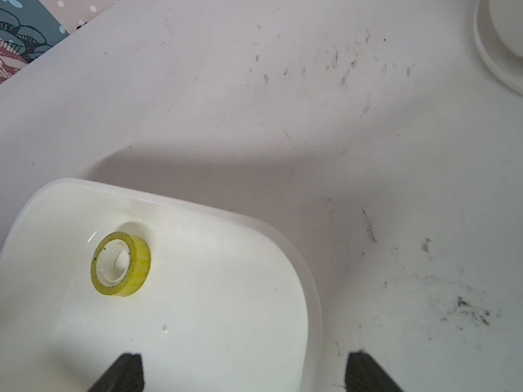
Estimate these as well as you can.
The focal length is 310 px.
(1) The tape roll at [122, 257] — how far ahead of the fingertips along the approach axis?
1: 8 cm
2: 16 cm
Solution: 2
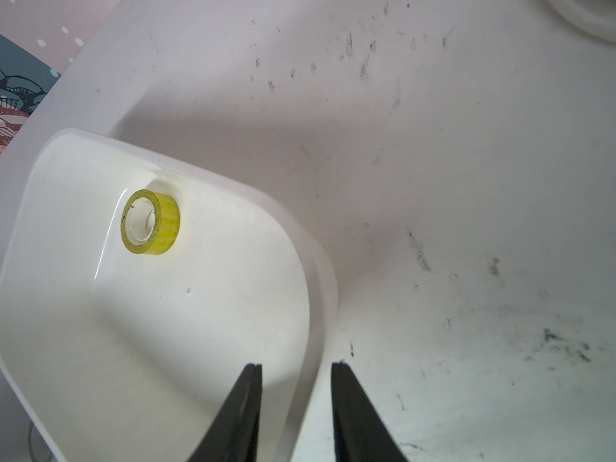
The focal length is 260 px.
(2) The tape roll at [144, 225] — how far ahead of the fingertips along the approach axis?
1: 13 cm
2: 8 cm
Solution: 1
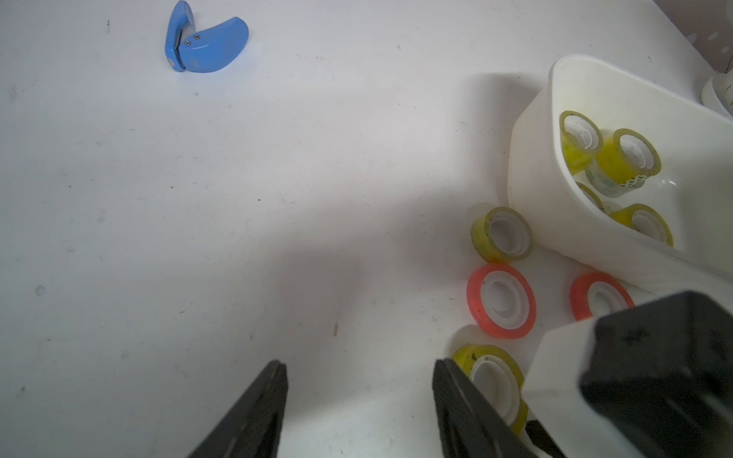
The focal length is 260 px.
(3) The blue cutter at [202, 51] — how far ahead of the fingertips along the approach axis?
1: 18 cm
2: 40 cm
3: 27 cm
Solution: 1
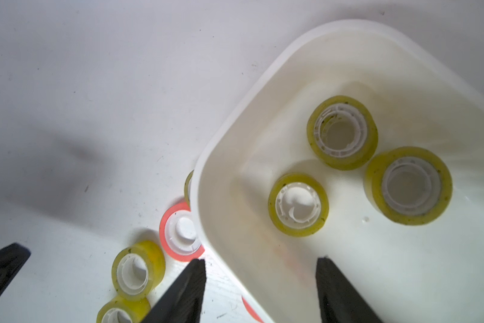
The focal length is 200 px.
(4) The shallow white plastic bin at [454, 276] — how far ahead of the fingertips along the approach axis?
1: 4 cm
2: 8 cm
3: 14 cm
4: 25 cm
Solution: 1
